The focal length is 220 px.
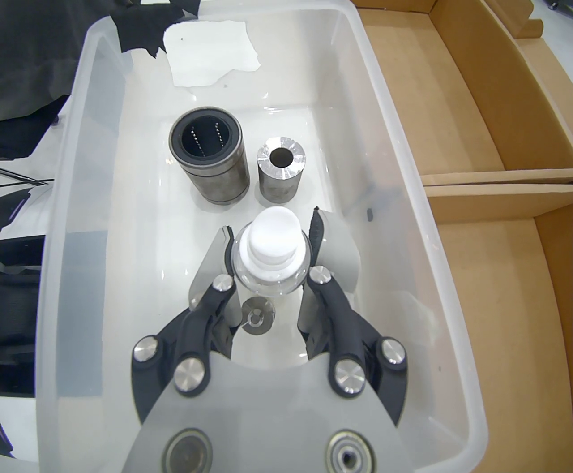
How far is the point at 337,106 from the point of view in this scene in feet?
0.625

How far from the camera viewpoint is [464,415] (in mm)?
88

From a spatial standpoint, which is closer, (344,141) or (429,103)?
(344,141)

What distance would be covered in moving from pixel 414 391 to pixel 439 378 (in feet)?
0.085

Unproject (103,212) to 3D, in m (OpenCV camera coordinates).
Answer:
(-0.120, -0.011, 0.141)

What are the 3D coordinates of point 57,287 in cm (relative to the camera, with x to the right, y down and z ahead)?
(-10.8, 2.8, 9.6)

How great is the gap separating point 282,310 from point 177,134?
0.538 ft

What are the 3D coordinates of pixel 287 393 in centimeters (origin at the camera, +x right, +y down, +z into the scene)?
(0.1, 4.3, 5.4)

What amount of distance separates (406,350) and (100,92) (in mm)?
266

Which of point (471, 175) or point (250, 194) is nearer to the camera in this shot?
point (471, 175)

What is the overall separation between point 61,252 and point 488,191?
0.885ft

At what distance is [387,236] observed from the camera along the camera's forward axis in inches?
5.44

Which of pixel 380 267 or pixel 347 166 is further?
pixel 347 166

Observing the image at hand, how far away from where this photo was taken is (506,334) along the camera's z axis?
0.186m

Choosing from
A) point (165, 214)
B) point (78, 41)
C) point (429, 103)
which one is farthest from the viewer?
point (78, 41)

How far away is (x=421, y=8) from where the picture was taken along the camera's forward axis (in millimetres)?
290

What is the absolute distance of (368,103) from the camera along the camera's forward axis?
0.141m

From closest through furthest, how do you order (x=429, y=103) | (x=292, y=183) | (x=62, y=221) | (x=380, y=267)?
(x=62, y=221)
(x=380, y=267)
(x=292, y=183)
(x=429, y=103)

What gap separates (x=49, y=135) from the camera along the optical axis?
854mm

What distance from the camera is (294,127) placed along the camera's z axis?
0.237m

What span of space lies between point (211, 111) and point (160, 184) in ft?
0.328

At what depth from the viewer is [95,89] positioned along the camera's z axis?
0.134 meters

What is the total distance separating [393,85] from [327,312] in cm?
30.1
